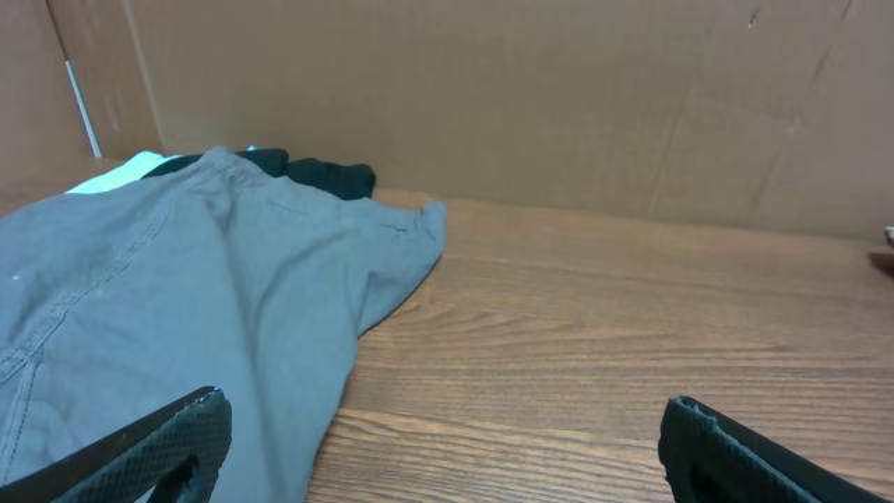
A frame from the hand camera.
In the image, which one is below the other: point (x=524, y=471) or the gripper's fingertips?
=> Point (x=524, y=471)
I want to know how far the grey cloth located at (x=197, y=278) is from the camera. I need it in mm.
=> Approximately 310 mm
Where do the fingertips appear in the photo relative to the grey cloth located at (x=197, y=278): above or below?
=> Below
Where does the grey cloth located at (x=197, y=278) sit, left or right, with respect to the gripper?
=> Left
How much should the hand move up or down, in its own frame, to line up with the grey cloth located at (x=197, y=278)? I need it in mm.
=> 80 mm down
